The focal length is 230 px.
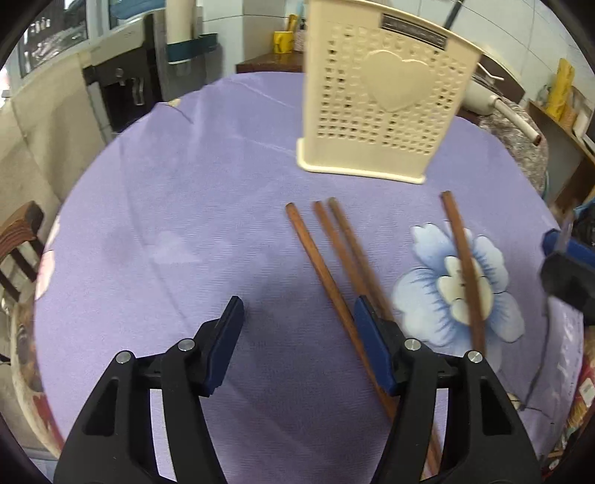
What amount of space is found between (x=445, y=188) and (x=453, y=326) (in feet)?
0.500

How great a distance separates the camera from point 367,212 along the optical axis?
6.88 inches

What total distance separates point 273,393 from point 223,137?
246mm

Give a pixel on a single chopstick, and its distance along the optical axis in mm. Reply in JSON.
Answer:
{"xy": [465, 268], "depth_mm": 146}

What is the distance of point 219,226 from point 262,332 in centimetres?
8.1

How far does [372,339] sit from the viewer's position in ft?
0.283

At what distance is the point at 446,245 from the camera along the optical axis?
160 millimetres

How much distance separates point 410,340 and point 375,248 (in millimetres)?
88

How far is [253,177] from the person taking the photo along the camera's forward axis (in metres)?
0.191

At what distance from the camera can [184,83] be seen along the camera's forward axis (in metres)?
0.558

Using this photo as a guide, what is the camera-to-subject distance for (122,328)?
106 mm

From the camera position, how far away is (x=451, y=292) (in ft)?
0.445

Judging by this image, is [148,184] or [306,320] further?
[148,184]

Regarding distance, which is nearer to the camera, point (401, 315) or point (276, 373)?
point (276, 373)

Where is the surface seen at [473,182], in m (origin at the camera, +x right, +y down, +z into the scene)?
(0.222, -0.073, 0.218)

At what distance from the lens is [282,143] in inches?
8.92

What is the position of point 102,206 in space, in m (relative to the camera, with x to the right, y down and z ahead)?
(-0.194, -0.035, 0.164)

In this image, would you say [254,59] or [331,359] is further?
[254,59]
